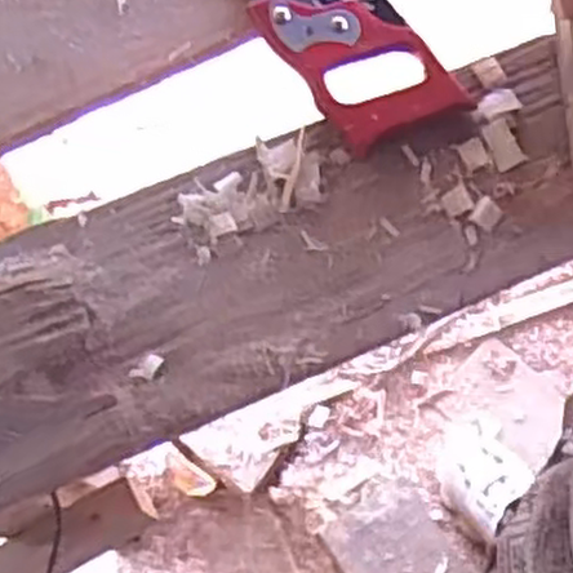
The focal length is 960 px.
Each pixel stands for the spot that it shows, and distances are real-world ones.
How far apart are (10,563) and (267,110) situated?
94.0 centimetres

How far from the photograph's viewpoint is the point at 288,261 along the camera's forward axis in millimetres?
631

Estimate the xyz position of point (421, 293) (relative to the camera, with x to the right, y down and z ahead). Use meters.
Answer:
(0.088, 0.005, 0.623)

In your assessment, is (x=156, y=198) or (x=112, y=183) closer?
(x=156, y=198)

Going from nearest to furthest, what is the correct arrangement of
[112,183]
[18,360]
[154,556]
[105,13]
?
[18,360] → [105,13] → [154,556] → [112,183]

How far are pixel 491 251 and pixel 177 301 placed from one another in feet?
0.68

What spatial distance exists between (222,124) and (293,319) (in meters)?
0.98

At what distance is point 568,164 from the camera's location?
0.65m

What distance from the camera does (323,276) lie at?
0.63 meters

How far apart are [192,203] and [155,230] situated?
2.9 cm

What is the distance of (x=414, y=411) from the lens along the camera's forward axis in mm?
1300

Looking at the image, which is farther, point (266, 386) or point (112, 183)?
point (112, 183)

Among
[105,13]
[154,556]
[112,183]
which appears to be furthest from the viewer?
[112,183]

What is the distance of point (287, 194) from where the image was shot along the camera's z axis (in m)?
0.64

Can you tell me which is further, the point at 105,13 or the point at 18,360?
the point at 105,13

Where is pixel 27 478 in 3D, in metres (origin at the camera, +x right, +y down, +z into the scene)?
(-0.145, 0.107, 0.586)

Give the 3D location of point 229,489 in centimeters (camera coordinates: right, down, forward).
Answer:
(-6.8, 25.0, 125.0)

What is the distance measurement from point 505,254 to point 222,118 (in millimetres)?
984

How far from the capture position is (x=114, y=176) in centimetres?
157.6

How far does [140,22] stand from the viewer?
676mm

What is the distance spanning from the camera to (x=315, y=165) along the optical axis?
0.64m

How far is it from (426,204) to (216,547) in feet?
2.52

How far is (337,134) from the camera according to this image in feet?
2.12
